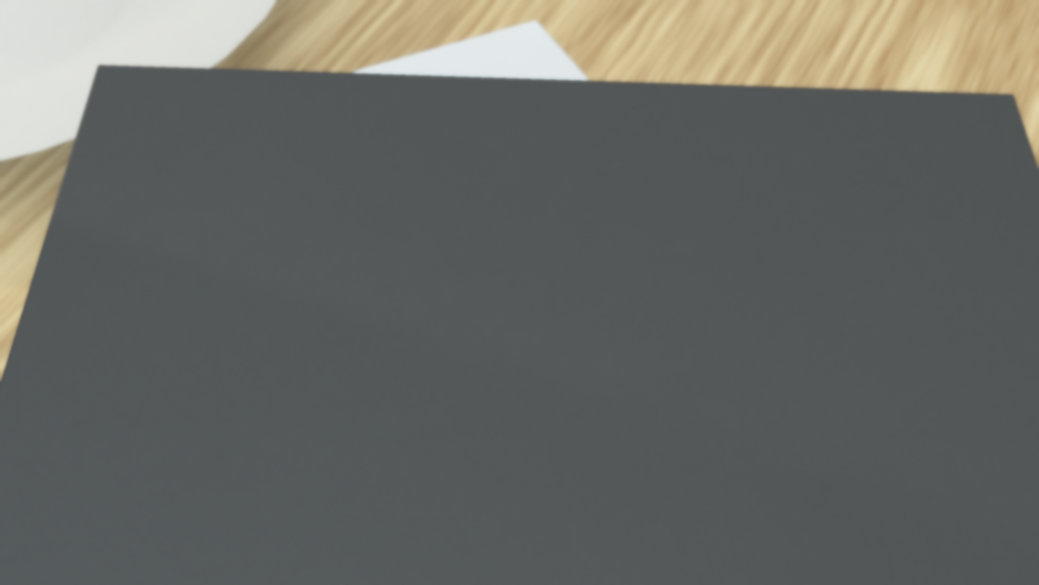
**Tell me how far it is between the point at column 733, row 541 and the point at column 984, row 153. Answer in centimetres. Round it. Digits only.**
10

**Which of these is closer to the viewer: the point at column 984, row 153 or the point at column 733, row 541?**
point at column 733, row 541

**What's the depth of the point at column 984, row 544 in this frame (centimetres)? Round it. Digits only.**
23

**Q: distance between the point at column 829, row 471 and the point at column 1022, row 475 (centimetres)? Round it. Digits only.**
3

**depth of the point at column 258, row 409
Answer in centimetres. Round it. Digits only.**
25

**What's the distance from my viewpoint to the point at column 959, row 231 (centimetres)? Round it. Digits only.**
28

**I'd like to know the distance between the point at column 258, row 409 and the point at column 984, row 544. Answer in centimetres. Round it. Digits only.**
11

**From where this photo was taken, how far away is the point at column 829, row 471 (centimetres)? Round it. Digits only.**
24

